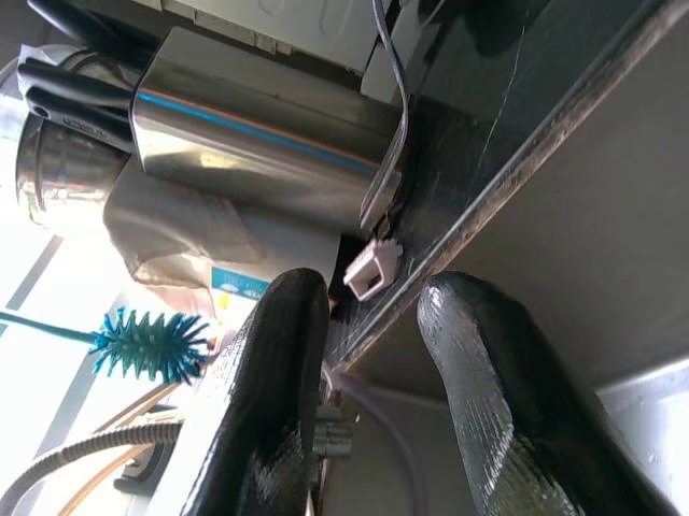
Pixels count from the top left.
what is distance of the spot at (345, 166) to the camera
372 millimeters

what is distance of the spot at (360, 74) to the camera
635 millimeters

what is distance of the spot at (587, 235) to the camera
240 millimeters

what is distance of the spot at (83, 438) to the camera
317 millimeters

